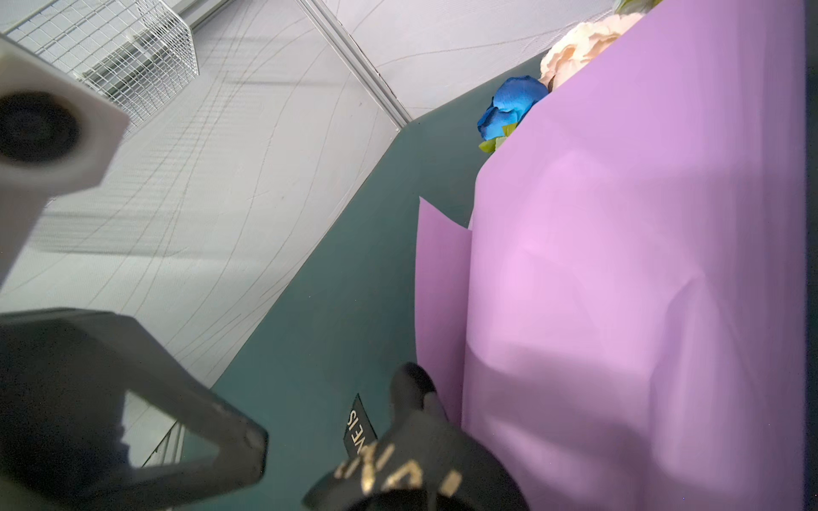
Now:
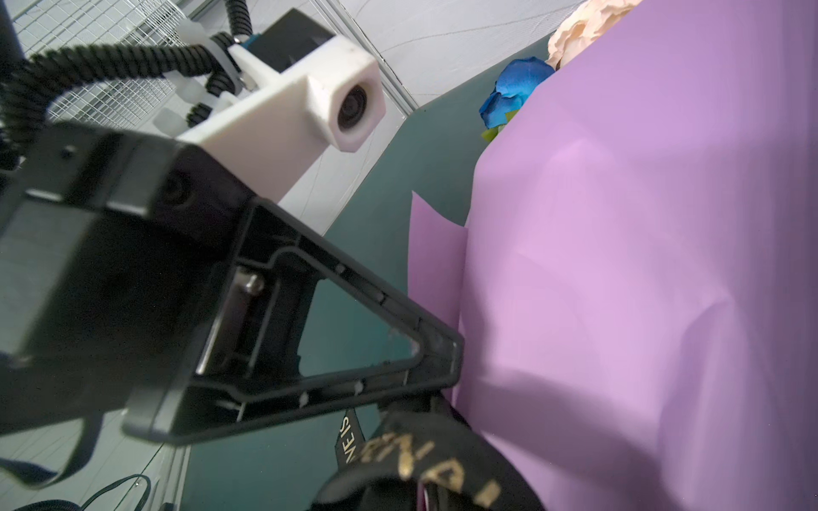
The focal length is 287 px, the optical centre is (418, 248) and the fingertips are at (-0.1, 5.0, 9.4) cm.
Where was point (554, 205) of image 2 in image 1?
[554, 207]
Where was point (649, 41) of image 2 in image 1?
[635, 66]
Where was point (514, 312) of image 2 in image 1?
[521, 300]
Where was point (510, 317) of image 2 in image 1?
[517, 304]
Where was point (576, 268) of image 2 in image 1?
[575, 260]
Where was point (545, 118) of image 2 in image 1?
[542, 132]
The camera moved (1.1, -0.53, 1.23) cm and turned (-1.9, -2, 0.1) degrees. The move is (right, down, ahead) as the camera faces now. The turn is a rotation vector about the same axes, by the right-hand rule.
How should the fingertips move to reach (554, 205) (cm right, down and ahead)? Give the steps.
Match in image 1: (554, 207)
Lens distortion: small
Without the rotation = (554, 207) rotated by (1.9, 2, -0.1) degrees = (567, 196)
Parallax in x = 567 - 554 = 13 px
Pixels from centre = 567 - 418 = 149 px
Depth = (focal length * move right - pixels from centre * move ahead) / parallax = (287 * 1.1 - 149 * 1.23) / 13 = (315.7 - 183.27) / 13 = 132.43 / 13 = 10.2 cm
Right of the camera = (x - centre x) * depth / focal length = (554 - 418) * 10.2 / 287 = 4.8 cm
Down from the camera = (y - centre y) * depth / focal length = (205 - 248) * 10.2 / 287 = -1.5 cm
From the fingertips = (right, down, depth) - fingertips = (4.8, -1.5, 10.2) - (-0.1, 5.0, 9.4) = (4.9, -6.5, 0.8) cm
If I closed now, would that point be between the fingertips? no
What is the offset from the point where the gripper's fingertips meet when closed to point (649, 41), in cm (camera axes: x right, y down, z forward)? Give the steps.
Match in image 1: (635, 66)
Lens distortion: small
Without the rotation = (635, 66) rotated by (1.9, 2, -0.1) degrees = (656, 47)
Parallax in x = 656 - 649 = 7 px, too small to triangulate
Depth by eye ~ 10.2 cm
Right of the camera ~ 8.2 cm
Down from the camera ~ -6.9 cm
From the fingertips = (right, down, depth) - fingertips = (8.2, -6.9, 10.2) - (-0.1, 5.0, 9.4) = (8.3, -11.9, 0.8) cm
If I closed now, would that point be between the fingertips? no
